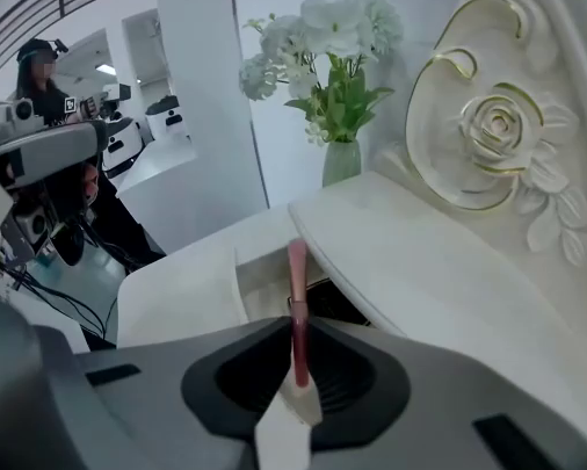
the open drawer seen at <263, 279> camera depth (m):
0.185
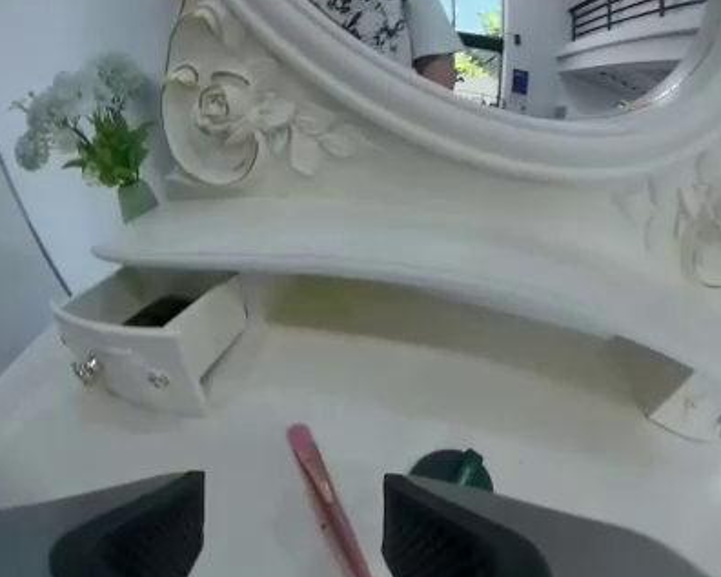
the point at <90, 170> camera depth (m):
0.183
